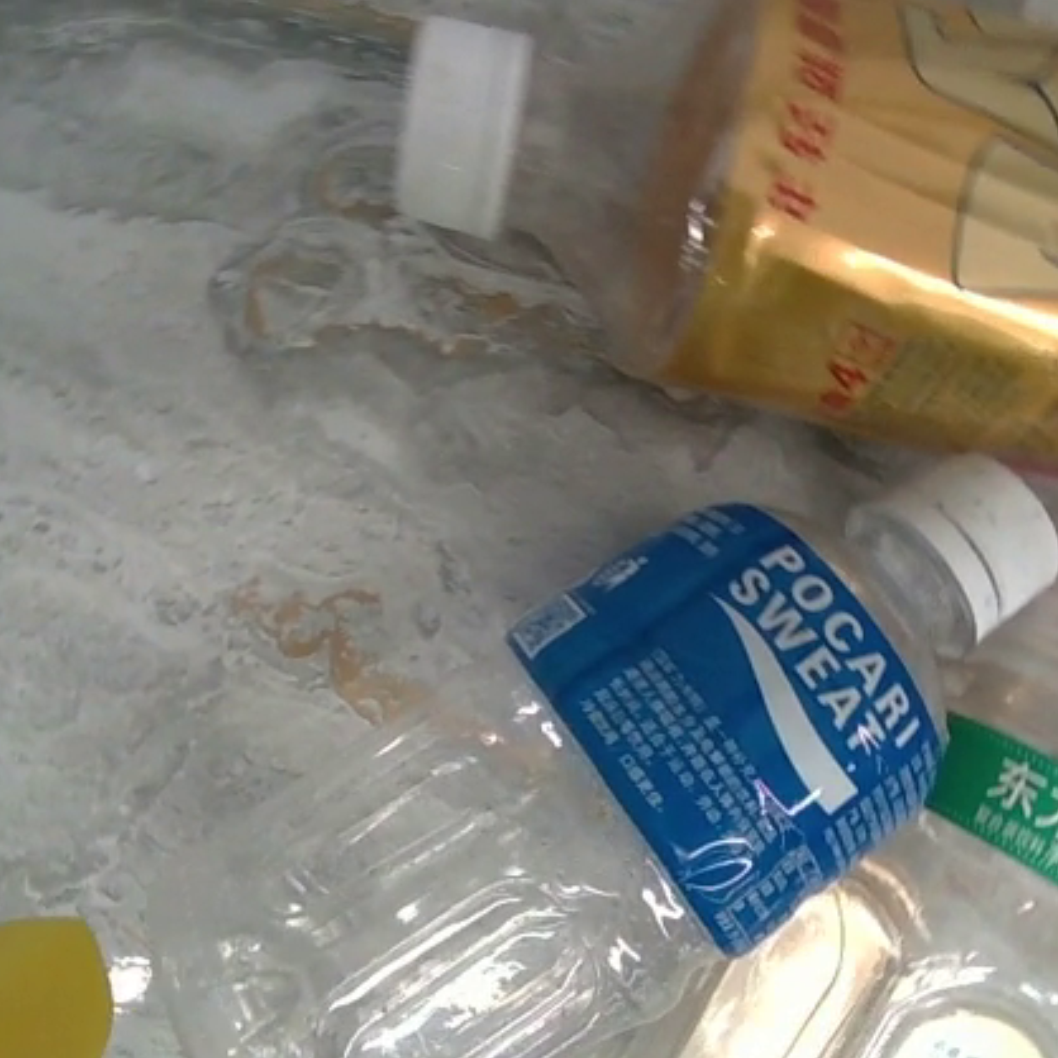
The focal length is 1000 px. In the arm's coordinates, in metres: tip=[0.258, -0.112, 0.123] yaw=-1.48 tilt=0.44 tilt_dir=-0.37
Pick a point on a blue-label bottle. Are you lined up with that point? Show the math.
Blue-label bottle: pixel (727, 730)
Spot straight below the gripper: (489, 749)
Offset right in the picture ≈ 0.029 m
Offset up in the picture ≈ 0.013 m
Picture right, in the arm's axes = (cos(yaw), sin(yaw)) = (cos(-1.48), sin(-1.48)) = (0.091, -0.996)
Picture up, in the arm's axes = (-sin(yaw), cos(yaw)) = (0.996, 0.091)
Move = offset right × picture right + offset up × picture up = 0.029 × (0.091, -0.996) + 0.013 × (0.996, 0.091) = (0.016, -0.028) m
New position = tip + move = (0.258, -0.112) + (0.016, -0.028) = (0.274, -0.140) m
Distance to move = √(0.016² + (-0.028)²) = 0.032 m
Lined up (within 0.02 m)? 0.032 ≥ 0.02, so no
